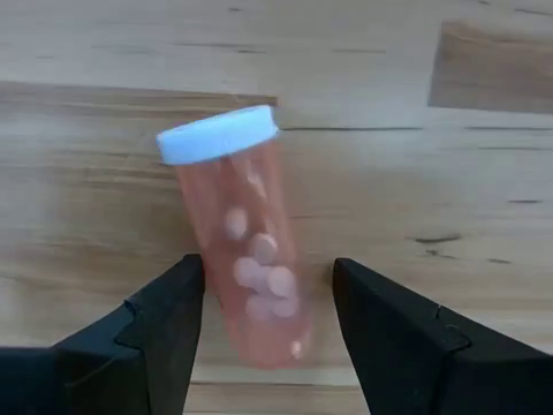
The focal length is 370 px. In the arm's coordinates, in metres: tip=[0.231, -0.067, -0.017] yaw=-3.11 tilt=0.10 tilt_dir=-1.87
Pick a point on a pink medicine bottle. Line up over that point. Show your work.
Pink medicine bottle: pixel (244, 249)
Spot straight below the gripper: (275, 275)
Gap right in the image ≈ -0.009 m
Gap up in the image ≈ 0.010 m
Image right, in the arm's axes = (cos(yaw), sin(yaw)) = (cos(-3.11), sin(-3.11)) = (-1.000, -0.032)
Image up, in the arm's axes = (-sin(yaw), cos(yaw)) = (0.032, -1.000)
Move = gap right * image right + gap up * image up = -0.009 * (-1.000, -0.032) + 0.010 * (0.032, -1.000) = (0.009, -0.010) m
Goal = tip + move = (0.231, -0.067) + (0.009, -0.010) = (0.240, -0.077) m
Distance to move = sqrt(0.009^2 + (-0.010)^2) = 0.013 m
Lined up before the move (within 0.02 m)? 0.013 < 0.02, so yes
